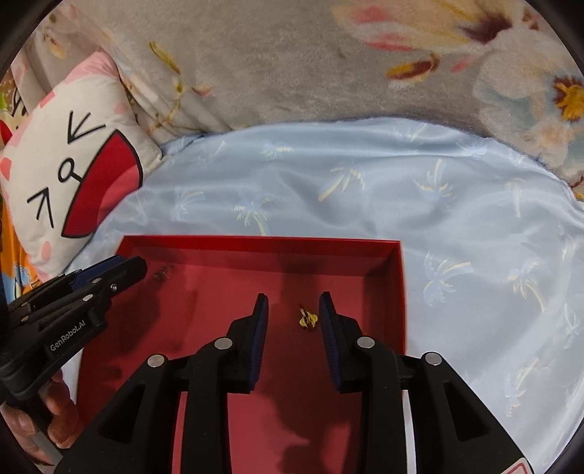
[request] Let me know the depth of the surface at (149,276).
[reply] Approx. 8.1 inches
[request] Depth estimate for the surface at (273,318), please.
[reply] Approx. 6.4 inches
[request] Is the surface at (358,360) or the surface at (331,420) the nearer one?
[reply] The surface at (358,360)
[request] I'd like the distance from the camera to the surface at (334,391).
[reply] Approx. 5.0 inches
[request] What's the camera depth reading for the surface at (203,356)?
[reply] Approx. 2.6 inches
